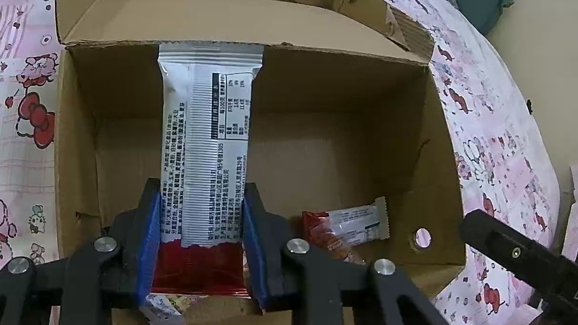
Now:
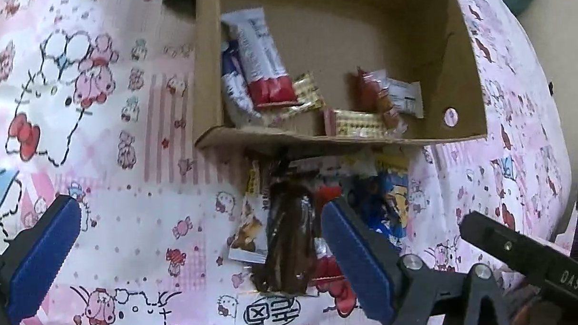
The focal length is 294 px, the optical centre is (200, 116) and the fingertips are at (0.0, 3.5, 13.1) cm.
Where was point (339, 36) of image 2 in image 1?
[277, 169]
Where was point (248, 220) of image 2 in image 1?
out of view
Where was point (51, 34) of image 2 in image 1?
out of view
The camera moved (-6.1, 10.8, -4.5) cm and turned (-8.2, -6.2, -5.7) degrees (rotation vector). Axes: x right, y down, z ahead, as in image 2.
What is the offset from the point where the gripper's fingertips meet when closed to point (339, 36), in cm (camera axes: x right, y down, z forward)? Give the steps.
Match in image 1: (277, 169)
Lens distortion: too large to triangulate
Depth by eye ≈ 28.9 cm
Right of the camera ≈ 15.3 cm
Down from the camera ≈ -8.8 cm
Offset = (right, down, depth) - fingertips = (15.3, -8.8, 28.9) - (0.0, 3.5, 13.1) = (15.3, -12.3, 15.8) cm
Is that point where the fingertips would close? no
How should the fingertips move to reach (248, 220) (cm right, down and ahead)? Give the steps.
Match in image 1: out of view, so can't triangulate
Depth by eye ≈ 20.8 cm
Right of the camera ≈ 3.6 cm
Down from the camera ≈ 7.8 cm
Offset = (right, down, depth) - fingertips = (3.6, 7.8, 20.8) - (0.0, 3.5, 13.1) = (3.6, 4.3, 7.7) cm
Is that point where the fingertips would close? no
